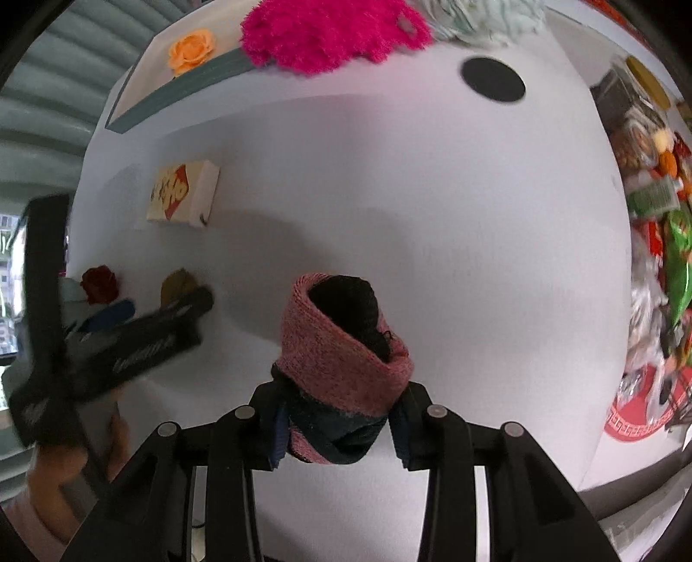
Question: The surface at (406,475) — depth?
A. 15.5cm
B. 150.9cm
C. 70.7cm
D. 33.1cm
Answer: A.

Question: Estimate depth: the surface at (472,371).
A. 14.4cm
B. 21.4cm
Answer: A.

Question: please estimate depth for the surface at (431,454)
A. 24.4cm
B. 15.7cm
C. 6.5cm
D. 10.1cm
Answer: C.

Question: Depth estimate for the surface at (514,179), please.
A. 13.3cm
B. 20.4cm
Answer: A.

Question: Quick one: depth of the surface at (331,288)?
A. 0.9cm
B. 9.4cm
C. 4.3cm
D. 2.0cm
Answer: B.

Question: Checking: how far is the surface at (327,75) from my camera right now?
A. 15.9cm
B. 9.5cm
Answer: A.

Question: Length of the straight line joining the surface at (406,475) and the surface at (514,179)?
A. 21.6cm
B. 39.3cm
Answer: A.

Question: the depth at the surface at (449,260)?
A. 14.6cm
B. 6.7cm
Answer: A.

